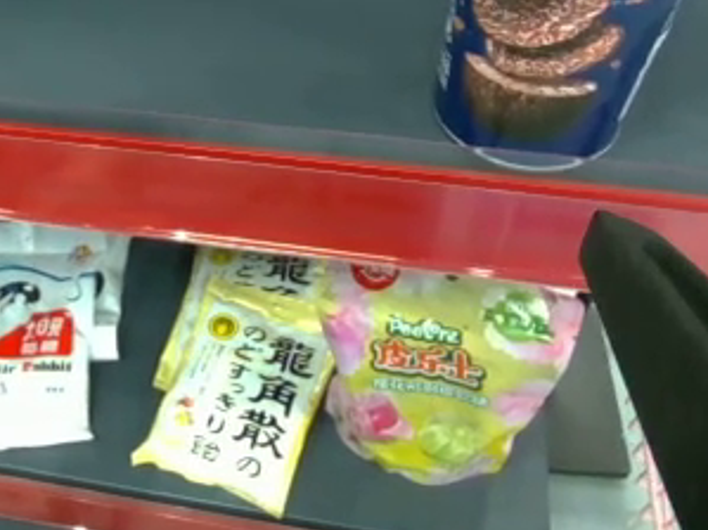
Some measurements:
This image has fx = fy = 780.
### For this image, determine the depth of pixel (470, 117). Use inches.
About 10.3 inches.

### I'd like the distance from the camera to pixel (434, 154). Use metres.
About 0.272 metres.

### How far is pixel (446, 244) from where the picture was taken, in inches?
About 11.0 inches.

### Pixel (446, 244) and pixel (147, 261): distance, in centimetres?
About 48.6 centimetres.

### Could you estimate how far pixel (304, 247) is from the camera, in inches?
About 10.9 inches.

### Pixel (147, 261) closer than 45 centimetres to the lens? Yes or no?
No.

